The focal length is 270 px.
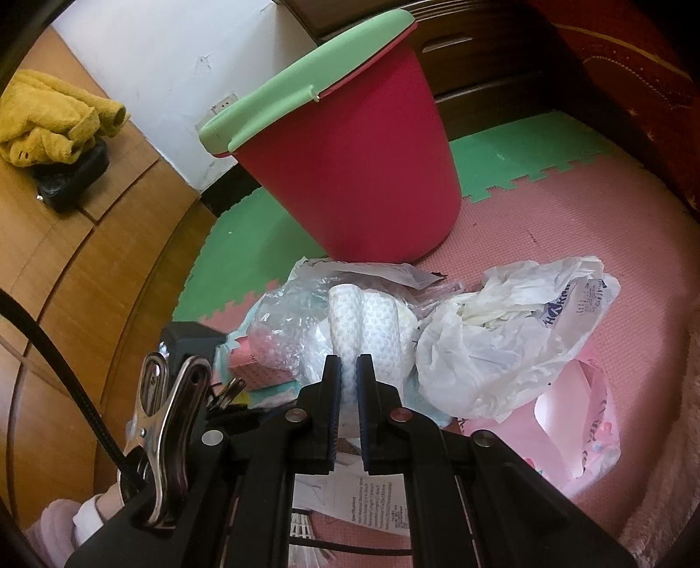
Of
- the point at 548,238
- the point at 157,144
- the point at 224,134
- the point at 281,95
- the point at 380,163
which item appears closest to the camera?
the point at 281,95

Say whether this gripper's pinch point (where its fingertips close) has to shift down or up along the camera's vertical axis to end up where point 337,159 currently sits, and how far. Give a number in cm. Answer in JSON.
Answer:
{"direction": "up", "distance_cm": 13.9}

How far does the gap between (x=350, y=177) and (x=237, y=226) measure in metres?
0.629

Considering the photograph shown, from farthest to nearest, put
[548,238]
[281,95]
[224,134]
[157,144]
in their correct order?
[157,144]
[548,238]
[224,134]
[281,95]

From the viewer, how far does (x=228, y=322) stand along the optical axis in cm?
46.2

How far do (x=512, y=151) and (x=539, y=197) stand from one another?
13.3cm

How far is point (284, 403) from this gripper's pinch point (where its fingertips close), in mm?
186

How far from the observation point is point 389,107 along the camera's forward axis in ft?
0.545

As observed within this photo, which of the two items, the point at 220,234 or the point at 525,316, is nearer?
the point at 525,316

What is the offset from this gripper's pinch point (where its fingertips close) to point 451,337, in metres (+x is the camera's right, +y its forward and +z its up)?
(0.064, 0.033, 0.008)

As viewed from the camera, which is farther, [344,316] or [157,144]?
[157,144]

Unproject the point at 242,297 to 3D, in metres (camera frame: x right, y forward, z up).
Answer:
(-0.204, 0.481, -0.009)

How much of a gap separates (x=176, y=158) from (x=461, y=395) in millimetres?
1074

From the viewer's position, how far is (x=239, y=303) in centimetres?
47.6

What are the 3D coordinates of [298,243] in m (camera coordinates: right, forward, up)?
(-0.095, 0.485, 0.092)

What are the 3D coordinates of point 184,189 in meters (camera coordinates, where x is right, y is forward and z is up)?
(-0.600, 0.791, 0.375)

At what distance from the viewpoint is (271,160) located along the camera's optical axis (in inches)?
7.42

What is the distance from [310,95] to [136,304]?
2.259 feet

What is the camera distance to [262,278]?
48.1cm

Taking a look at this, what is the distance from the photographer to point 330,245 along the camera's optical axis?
291 mm

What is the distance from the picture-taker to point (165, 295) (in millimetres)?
648

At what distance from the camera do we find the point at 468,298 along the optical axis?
183 millimetres

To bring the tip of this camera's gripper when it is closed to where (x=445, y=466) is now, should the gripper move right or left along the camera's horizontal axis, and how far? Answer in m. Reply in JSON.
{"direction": "right", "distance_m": 0.023}

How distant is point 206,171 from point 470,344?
99.9cm

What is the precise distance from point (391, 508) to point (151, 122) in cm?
114.5

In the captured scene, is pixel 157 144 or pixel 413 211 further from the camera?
pixel 157 144

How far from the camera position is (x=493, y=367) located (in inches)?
5.38
